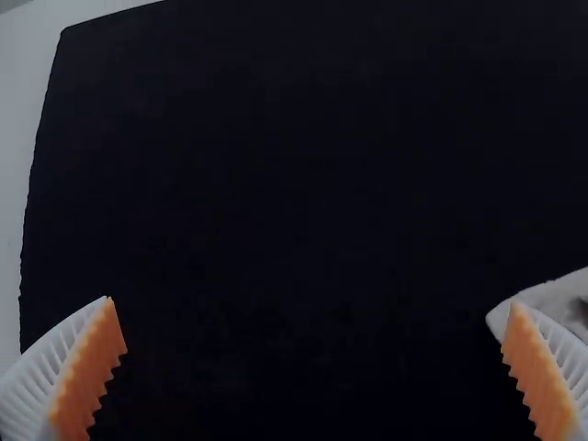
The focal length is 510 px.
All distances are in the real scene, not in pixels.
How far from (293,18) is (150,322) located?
37.3 cm

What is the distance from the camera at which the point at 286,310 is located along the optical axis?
0.889 ft

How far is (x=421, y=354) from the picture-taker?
0.829 ft

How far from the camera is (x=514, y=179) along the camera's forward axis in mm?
339

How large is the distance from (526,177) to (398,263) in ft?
0.43

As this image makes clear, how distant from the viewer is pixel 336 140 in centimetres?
36.4

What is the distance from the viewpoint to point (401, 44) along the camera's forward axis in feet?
1.52

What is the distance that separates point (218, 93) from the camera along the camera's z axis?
405 mm

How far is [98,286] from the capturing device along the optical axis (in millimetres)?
277

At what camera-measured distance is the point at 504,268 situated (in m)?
0.29

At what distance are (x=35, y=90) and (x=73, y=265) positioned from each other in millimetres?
261

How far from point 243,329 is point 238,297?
0.02 m

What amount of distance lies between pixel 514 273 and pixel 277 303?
0.467 feet

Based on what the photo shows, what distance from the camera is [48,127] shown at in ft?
1.26

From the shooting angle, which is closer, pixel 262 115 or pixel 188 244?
pixel 188 244

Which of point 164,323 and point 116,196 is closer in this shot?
point 164,323

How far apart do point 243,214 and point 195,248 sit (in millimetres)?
38

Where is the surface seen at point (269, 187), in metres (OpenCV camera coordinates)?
(-0.031, -0.027, 0.332)

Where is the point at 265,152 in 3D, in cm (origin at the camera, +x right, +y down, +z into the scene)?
(-3.7, -5.5, 35.5)

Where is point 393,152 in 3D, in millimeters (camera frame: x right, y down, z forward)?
(55, -55, 355)

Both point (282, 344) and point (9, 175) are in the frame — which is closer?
point (282, 344)
